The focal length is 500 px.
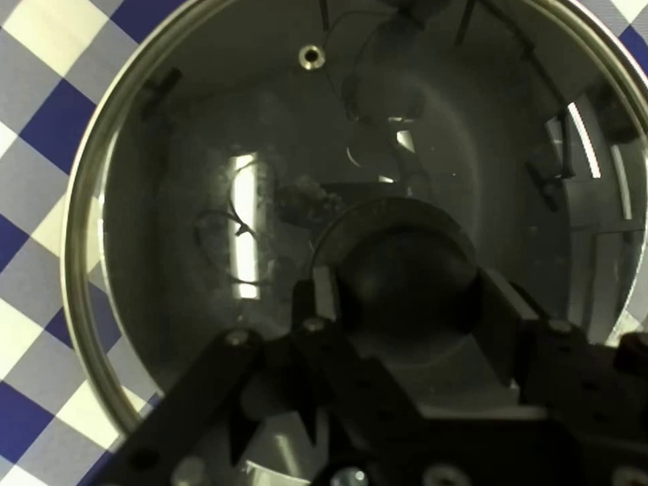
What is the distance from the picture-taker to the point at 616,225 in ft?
0.694

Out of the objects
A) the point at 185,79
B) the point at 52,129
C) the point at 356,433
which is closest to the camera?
the point at 356,433

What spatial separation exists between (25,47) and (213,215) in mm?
169

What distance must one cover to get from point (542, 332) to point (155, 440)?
94mm

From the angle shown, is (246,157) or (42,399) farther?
(42,399)

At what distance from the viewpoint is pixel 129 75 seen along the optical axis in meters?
0.194

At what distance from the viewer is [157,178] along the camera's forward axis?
0.208 metres

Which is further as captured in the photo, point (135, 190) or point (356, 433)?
point (135, 190)

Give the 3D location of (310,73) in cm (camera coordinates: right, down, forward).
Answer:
(-0.6, -7.0, 20.6)

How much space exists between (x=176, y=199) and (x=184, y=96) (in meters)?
0.043

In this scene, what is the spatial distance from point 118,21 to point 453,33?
0.631 feet

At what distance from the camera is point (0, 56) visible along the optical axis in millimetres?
277

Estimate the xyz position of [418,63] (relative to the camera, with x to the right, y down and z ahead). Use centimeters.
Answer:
(4.0, -7.5, 21.0)

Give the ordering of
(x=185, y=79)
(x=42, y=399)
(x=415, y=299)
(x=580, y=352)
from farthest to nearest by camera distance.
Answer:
1. (x=42, y=399)
2. (x=185, y=79)
3. (x=415, y=299)
4. (x=580, y=352)

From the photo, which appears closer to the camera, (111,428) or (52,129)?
(52,129)

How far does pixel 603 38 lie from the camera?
19.6 centimetres

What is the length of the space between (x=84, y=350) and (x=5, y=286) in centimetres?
14.1

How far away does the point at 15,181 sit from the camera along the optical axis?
292 mm

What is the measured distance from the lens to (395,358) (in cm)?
15.7

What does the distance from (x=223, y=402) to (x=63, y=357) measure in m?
0.270

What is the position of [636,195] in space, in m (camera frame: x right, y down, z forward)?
(0.129, -0.020, 0.209)

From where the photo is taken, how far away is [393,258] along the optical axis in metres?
0.154

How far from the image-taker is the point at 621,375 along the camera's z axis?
0.118 meters
